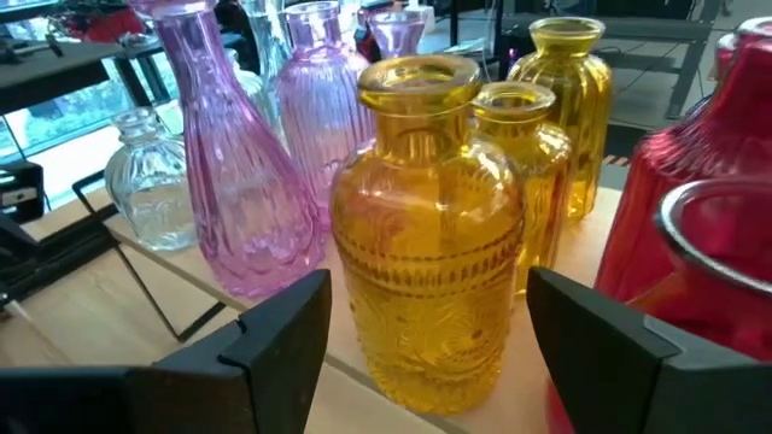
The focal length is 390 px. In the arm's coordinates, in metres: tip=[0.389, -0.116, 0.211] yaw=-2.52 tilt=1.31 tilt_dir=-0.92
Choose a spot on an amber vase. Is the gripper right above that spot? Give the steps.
Amber vase: at (427, 205)
Going straight down, the gripper lands at: (433, 299)
Offset right in the image: about 0.001 m
Offset up in the image: about 0.010 m
Image right, in the arm's axes = (cos(yaw), sin(yaw)) = (cos(-2.52), sin(-2.52)) = (-0.813, -0.582)
Image up, in the arm's axes = (-sin(yaw), cos(yaw)) = (0.582, -0.813)
Move = offset right * image right + offset up * image up = 0.001 * (-0.813, -0.582) + 0.010 * (0.582, -0.813) = (0.005, -0.009) m
Target = tip + move = (0.389, -0.116) + (0.005, -0.009) = (0.394, -0.125) m
Distance to move = sqrt(0.005^2 + (-0.009)^2) = 0.010 m
Lined up (within 0.02 m)? 0.010 < 0.02, so yes
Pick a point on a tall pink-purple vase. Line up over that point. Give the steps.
Tall pink-purple vase: at (261, 240)
Going straight down, the gripper lands at: (433, 299)
Offset right in the image: about -0.086 m
Offset up in the image: about 0.080 m
Image right, in the arm's axes = (cos(yaw), sin(yaw)) = (cos(-2.52), sin(-2.52)) = (-0.813, -0.582)
Image up, in the arm's axes = (-sin(yaw), cos(yaw)) = (0.582, -0.813)
Move = offset right * image right + offset up * image up = -0.086 * (-0.813, -0.582) + 0.080 * (0.582, -0.813) = (0.116, -0.015) m
Target = tip + move = (0.389, -0.116) + (0.116, -0.015) = (0.505, -0.131) m
Distance to move = sqrt(0.116^2 + (-0.015)^2) = 0.117 m
Already lined up (within 0.02 m)? 0.117 >= 0.02, so no
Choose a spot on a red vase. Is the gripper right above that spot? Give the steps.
Red vase: at (717, 145)
Going straight down, the gripper lands at: (433, 299)
Offset right in the image: about 0.092 m
Offset up in the image: about 0.034 m
Image right, in the arm's axes = (cos(yaw), sin(yaw)) = (cos(-2.52), sin(-2.52)) = (-0.813, -0.582)
Image up, in the arm's axes = (-sin(yaw), cos(yaw)) = (0.582, -0.813)
Move = offset right * image right + offset up * image up = 0.092 * (-0.813, -0.582) + 0.034 * (0.582, -0.813) = (-0.055, -0.081) m
Target = tip + move = (0.389, -0.116) + (-0.055, -0.081) = (0.334, -0.197) m
Distance to move = sqrt((-0.055)^2 + (-0.081)^2) = 0.098 m
Lined up (within 0.02 m)? 0.098 >= 0.02, so no
